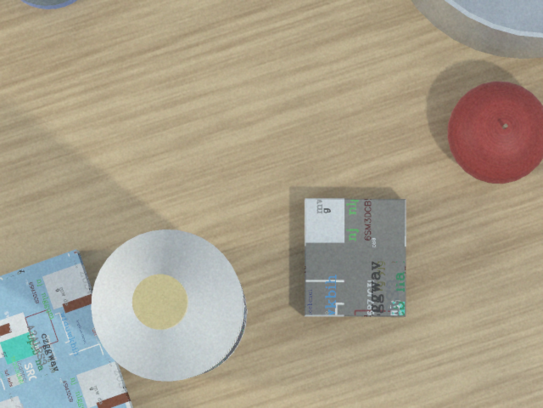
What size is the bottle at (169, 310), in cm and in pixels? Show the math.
True size: about 8.8 cm
Edge pixels: (133, 237), (201, 373)
Size in pixels = sqrt((201 - 133)^2 + (373 - 237)^2) = 152 px
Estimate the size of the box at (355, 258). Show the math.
True size: about 8.0 cm
Edge pixels: (355, 199), (355, 316)
Size in pixels = 316 - 199 = 117 px
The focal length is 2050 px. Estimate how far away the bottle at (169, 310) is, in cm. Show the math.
Distance = focal length * true size / size in pixels = 2050 * 8.8 / 152 = 118.7 cm
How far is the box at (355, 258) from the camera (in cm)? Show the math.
Distance = focal length * true size / size in pixels = 2050 * 8.0 / 117 = 140.2 cm
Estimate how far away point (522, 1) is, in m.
1.433
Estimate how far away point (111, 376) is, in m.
1.396
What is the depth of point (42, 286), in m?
1.401
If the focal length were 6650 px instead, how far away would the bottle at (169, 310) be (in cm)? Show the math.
Distance = focal length * true size / size in pixels = 6650 * 8.8 / 152 = 385.0 cm
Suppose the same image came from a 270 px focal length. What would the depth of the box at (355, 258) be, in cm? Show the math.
Distance = focal length * true size / size in pixels = 270 * 8.0 / 117 = 18.5 cm
